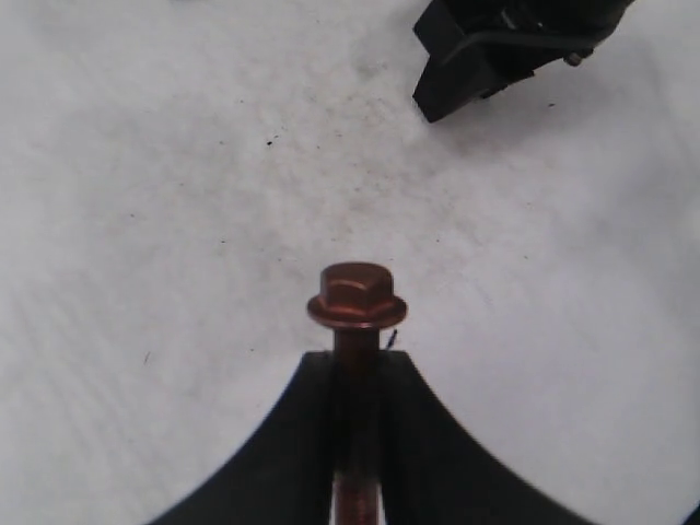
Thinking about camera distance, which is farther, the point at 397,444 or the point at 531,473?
the point at 531,473

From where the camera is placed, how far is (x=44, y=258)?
0.25 metres

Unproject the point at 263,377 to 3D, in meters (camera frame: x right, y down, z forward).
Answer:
(-0.042, 0.066, 0.258)

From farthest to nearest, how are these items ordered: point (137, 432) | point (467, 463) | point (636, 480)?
1. point (636, 480)
2. point (137, 432)
3. point (467, 463)

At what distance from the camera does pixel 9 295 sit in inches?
9.51

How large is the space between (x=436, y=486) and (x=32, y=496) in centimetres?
22.1

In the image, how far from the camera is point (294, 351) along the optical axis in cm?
26.5

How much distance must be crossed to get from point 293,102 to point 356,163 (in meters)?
0.05

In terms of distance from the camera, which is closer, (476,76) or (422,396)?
(422,396)

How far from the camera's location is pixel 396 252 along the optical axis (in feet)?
0.97

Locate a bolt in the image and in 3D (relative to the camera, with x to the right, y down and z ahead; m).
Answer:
(356, 299), at (0.001, 0.011, 0.103)

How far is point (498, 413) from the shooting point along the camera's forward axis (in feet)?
0.93

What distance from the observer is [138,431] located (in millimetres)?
238

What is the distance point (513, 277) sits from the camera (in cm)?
30.9

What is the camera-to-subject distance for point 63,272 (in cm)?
25.0

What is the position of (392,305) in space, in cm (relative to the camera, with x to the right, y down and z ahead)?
(0.8, 1.3, 10.6)

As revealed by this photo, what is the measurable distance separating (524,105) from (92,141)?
254 mm

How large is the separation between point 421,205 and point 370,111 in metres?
0.06
